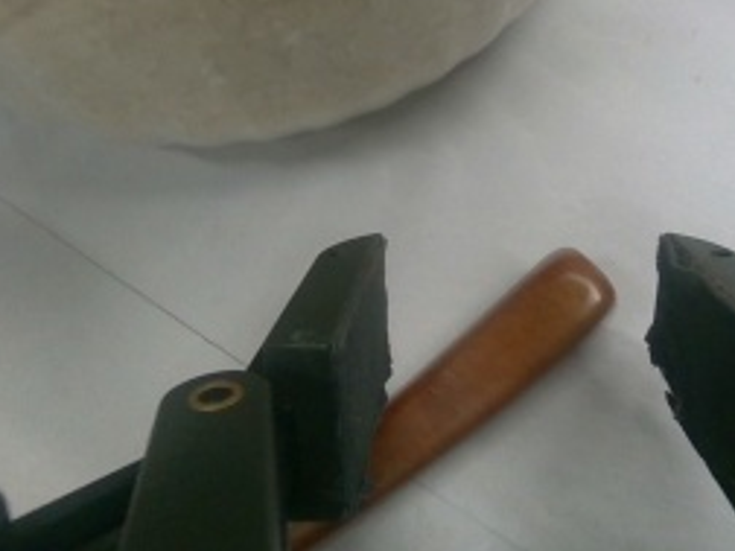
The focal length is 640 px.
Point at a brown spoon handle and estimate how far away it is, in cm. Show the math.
Position in the image: (558, 301)
Opposite edges: (448, 351), (499, 407)
Apparent size = sqrt((499 - 448)^2 + (407 - 351)^2) = 76 px
Actual size ≈ 1.4 cm
Distance from the camera = focal length * actual size / apparent size = 640 * 1.4 / 76 = 11.8 cm
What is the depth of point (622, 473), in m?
0.115
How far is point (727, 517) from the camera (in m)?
0.112
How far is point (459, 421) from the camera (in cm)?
11.7
